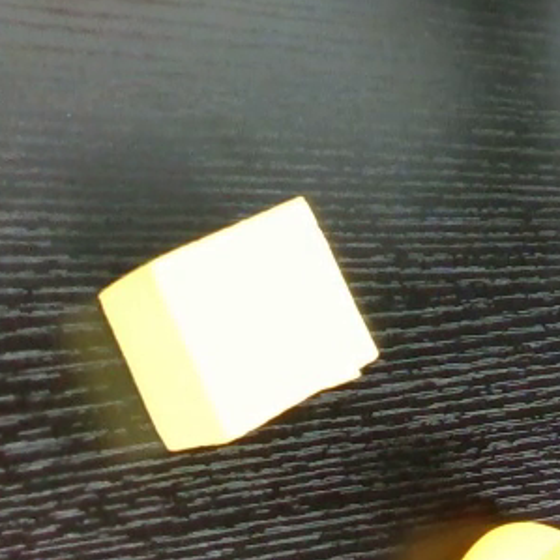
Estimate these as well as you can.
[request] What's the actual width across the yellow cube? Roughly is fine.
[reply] Maybe 0.05 m.
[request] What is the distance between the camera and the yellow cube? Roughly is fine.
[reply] I'd say 0.22 m.
